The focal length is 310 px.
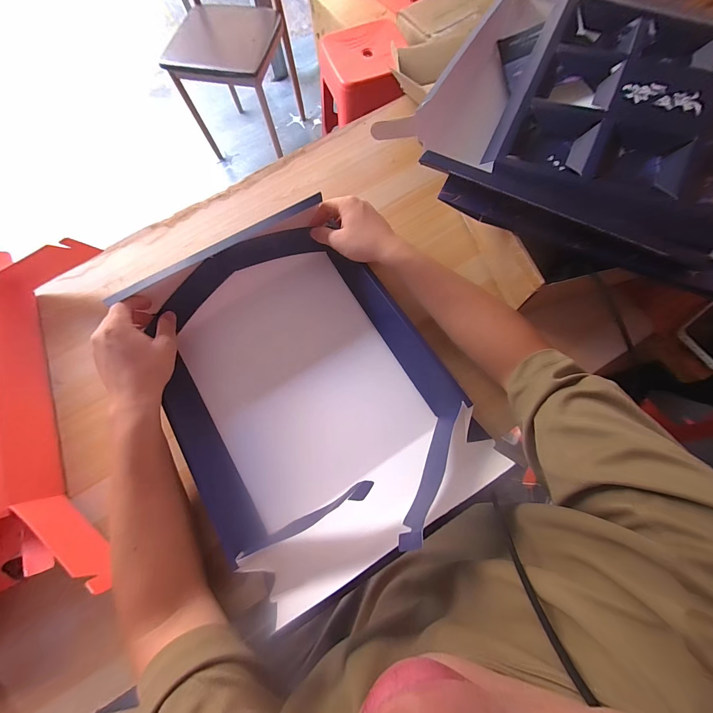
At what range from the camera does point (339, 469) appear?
16.76 inches

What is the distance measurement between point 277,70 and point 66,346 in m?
2.151

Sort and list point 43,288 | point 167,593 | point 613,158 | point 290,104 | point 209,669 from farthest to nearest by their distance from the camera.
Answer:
point 290,104 > point 43,288 > point 613,158 > point 167,593 > point 209,669

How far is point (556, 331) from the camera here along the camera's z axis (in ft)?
1.492

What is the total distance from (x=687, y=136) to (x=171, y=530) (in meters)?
0.749

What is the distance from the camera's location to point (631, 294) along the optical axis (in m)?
0.478

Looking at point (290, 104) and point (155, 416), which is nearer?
point (155, 416)

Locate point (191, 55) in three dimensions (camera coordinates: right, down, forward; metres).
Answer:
(-0.753, -1.377, 1.403)

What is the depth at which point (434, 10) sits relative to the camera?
46.84 inches

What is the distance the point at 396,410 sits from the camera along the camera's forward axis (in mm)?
436

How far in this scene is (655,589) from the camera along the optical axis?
0.187 metres

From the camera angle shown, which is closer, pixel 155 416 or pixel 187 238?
pixel 155 416

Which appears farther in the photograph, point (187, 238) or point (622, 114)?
point (187, 238)

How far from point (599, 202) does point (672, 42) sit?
11.34 inches

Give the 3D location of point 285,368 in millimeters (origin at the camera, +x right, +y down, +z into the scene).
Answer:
(-109, 18, 471)

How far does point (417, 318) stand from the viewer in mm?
472

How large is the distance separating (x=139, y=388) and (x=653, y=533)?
50.2 cm

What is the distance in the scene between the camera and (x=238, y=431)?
448mm

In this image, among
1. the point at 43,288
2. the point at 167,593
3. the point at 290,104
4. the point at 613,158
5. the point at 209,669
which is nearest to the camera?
the point at 209,669

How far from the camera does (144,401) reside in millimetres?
372

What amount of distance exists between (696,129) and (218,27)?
6.266 ft

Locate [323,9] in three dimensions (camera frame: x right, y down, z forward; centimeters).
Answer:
(-16.3, -171.4, 151.6)

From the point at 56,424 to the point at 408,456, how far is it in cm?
53.6
